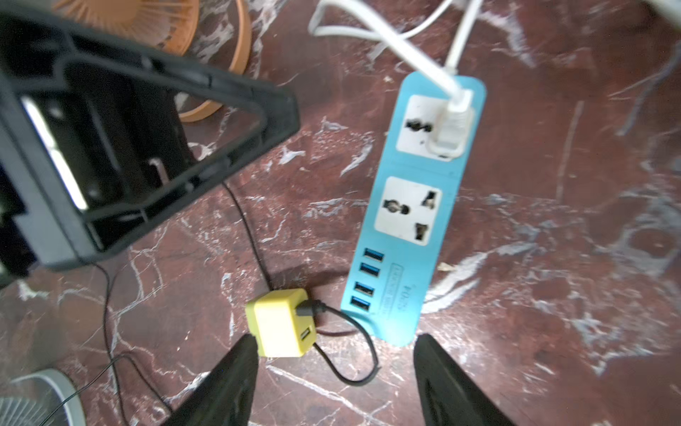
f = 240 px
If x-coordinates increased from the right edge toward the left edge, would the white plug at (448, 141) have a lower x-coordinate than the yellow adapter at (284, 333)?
Yes
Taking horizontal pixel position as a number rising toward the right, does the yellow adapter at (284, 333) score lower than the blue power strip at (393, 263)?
Yes
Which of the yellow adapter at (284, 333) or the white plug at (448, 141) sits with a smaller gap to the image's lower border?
The yellow adapter
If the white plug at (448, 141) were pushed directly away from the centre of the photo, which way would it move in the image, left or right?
Right
